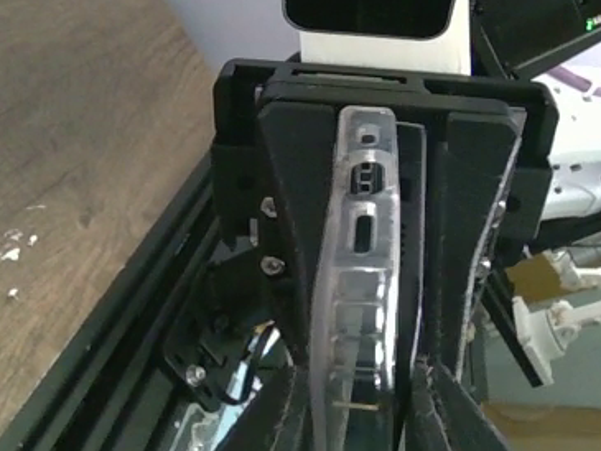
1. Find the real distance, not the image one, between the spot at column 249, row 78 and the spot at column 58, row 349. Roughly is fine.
As the crow flies, the spot at column 249, row 78 to the spot at column 58, row 349 is 29 centimeters.
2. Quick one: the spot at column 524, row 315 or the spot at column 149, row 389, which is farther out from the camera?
Comparing the spot at column 149, row 389 with the spot at column 524, row 315, the object at greater depth is the spot at column 524, row 315.
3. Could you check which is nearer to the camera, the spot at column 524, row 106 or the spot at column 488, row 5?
Between the spot at column 524, row 106 and the spot at column 488, row 5, the one more in the foreground is the spot at column 524, row 106.
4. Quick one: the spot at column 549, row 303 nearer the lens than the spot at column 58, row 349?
no
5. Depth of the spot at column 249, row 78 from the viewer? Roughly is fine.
The camera depth at the spot at column 249, row 78 is 19 centimeters.
